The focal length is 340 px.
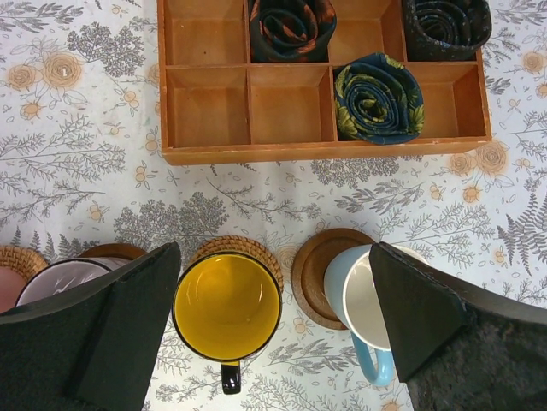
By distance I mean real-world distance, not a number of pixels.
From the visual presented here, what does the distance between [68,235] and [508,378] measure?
15.25 inches

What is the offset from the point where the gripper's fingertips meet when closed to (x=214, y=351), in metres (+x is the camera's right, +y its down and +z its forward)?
(-0.050, 0.099, 0.126)

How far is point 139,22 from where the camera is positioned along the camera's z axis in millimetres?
377

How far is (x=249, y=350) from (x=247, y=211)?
5.88 inches

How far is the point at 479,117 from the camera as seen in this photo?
36.6cm

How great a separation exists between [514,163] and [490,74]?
117 millimetres

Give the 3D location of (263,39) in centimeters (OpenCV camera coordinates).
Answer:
(-1.2, -16.4, 32.3)

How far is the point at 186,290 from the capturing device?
0.290m

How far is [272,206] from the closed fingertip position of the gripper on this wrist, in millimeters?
225

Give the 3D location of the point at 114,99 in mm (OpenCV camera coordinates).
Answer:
(-179, -121, 366)

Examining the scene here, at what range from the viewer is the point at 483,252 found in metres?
0.394

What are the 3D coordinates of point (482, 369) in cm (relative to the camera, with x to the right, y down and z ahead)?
(4.3, 3.3, 6.9)

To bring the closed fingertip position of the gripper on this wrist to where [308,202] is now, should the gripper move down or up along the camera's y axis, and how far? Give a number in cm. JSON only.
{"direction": "up", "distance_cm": 2.6}

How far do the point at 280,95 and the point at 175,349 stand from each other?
30.0cm

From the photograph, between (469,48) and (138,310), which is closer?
(138,310)

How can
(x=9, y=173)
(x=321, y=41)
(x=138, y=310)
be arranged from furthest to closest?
(x=9, y=173), (x=321, y=41), (x=138, y=310)

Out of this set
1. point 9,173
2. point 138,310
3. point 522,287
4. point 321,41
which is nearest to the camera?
point 138,310

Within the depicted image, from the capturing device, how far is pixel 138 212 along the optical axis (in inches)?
14.07

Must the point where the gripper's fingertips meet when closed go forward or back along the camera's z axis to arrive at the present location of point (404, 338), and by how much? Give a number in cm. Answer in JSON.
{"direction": "back", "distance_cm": 3.8}

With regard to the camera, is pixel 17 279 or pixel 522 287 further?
pixel 522 287

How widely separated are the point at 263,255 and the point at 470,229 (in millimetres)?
249

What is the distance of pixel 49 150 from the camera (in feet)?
1.160

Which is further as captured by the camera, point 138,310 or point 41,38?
point 41,38

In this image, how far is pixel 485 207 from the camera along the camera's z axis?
0.400 metres

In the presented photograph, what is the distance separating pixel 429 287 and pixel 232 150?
0.852 ft

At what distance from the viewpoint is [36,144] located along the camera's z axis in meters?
0.353

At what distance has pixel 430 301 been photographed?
9.2 cm
